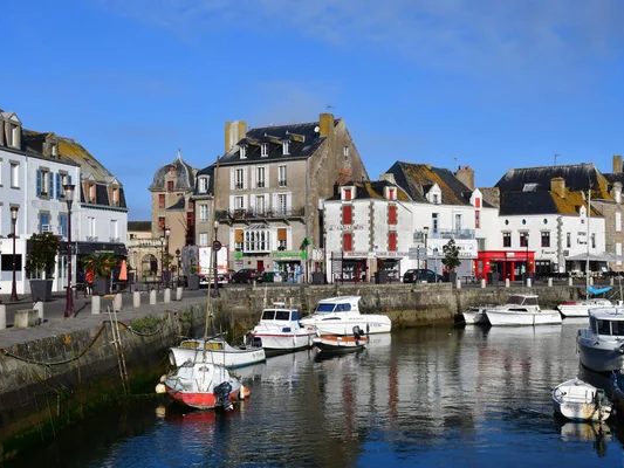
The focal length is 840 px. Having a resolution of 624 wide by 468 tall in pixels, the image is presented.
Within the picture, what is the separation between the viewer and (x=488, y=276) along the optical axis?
2534 inches

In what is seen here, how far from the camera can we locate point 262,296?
152ft

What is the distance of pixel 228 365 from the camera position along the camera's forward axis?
31677 millimetres

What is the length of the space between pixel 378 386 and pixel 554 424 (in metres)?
7.71

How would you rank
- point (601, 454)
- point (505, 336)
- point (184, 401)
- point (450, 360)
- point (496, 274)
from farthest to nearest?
1. point (496, 274)
2. point (505, 336)
3. point (450, 360)
4. point (184, 401)
5. point (601, 454)

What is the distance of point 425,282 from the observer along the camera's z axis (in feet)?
182

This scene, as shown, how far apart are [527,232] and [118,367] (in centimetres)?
5476

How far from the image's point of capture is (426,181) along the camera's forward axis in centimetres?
7141

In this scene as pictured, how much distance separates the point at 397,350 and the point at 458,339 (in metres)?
6.07

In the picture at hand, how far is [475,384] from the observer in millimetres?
30427

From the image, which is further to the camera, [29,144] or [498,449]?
[29,144]

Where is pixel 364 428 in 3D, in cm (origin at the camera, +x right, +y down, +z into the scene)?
(146, 539, 2324)

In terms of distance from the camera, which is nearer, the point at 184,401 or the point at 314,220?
the point at 184,401

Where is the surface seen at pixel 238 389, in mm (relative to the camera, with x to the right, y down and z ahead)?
(-2299, 4836, 26164)

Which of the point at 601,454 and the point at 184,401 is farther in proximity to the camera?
the point at 184,401

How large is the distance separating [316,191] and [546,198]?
22.5 metres

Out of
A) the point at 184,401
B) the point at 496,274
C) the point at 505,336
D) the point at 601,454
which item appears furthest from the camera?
the point at 496,274

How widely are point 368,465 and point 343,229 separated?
45.3m

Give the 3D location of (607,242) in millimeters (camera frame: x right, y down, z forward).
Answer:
(27565, 820, 78534)

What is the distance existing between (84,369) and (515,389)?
1484 centimetres

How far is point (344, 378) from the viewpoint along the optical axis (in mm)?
31629

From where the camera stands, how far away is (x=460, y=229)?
70.2m

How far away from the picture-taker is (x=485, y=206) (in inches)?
2923
